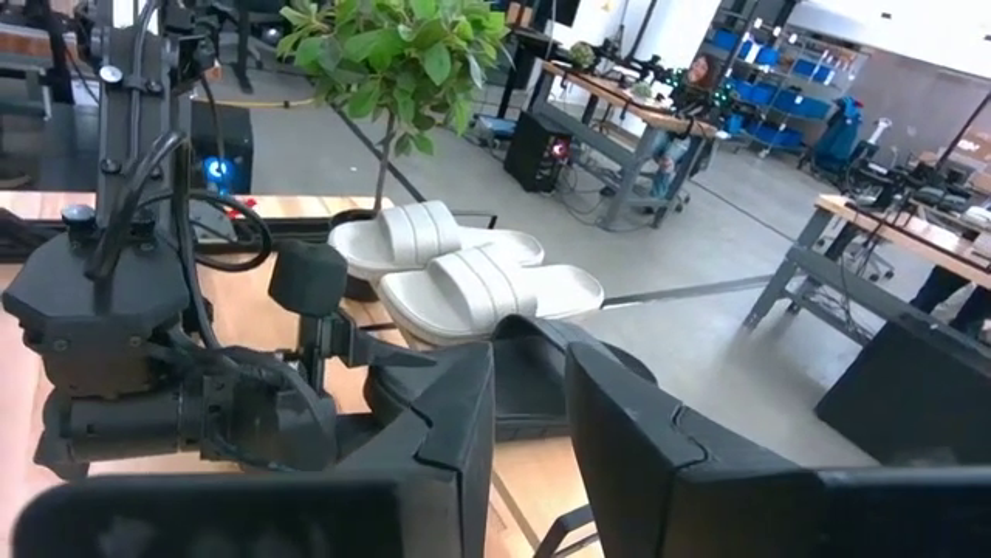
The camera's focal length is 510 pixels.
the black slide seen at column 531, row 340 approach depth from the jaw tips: 30 cm
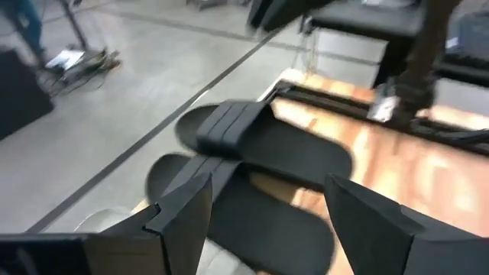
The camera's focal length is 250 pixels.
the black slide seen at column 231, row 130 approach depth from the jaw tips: 23 cm
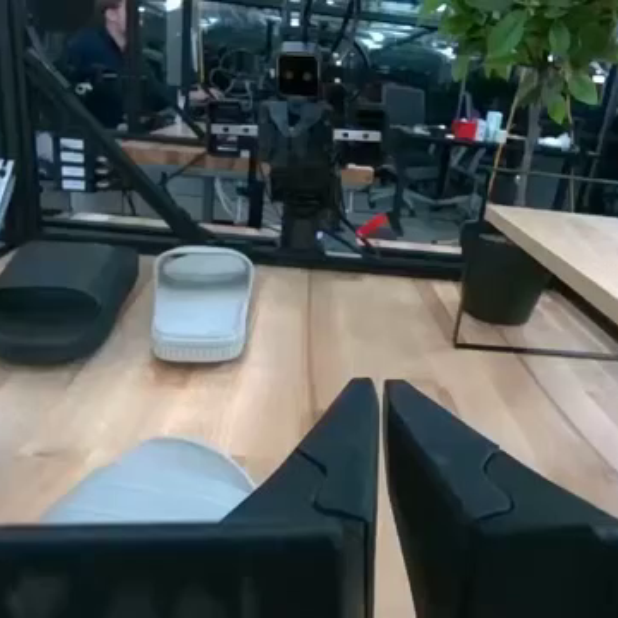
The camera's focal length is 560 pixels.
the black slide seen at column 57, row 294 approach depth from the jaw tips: 35 cm
